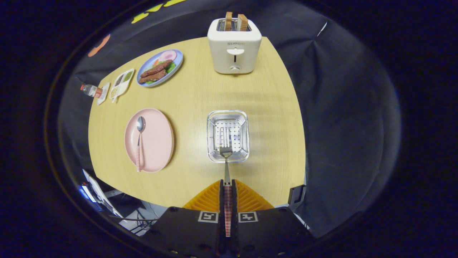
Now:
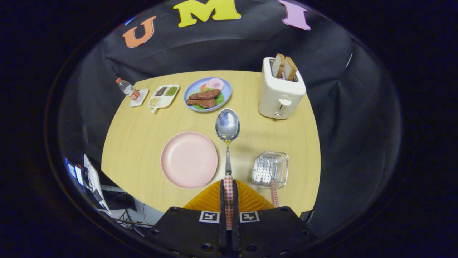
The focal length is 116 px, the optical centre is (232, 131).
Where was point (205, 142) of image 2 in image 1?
[158, 116]
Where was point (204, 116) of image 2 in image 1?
[156, 89]
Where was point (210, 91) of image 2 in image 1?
[161, 64]
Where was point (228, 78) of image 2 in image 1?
[181, 47]
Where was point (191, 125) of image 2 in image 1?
[146, 103]
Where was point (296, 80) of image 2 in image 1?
[249, 29]
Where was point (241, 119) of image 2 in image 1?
[195, 83]
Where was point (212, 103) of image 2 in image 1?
[161, 74]
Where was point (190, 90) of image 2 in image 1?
[143, 69]
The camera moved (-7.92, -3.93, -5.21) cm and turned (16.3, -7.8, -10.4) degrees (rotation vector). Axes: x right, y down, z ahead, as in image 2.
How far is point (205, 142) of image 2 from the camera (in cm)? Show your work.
Same point in image 1: (158, 116)
Lens distortion: too large to triangulate
Depth by eye: about 36.5 cm
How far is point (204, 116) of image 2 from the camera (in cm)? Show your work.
Same point in image 1: (156, 89)
Lens distortion: too large to triangulate
Depth by eye: about 42.4 cm
